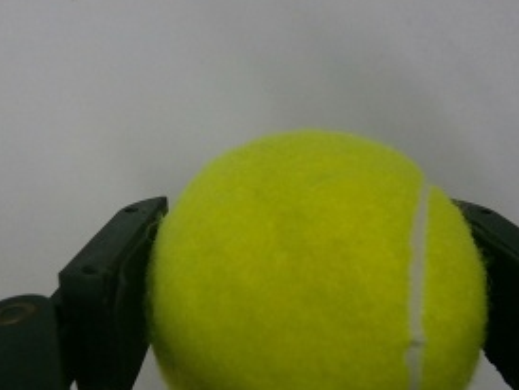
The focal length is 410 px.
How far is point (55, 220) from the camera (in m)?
0.141
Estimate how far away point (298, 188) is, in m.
0.068
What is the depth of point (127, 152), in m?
0.146
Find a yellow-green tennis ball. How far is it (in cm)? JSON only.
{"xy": [317, 294], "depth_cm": 6.0}
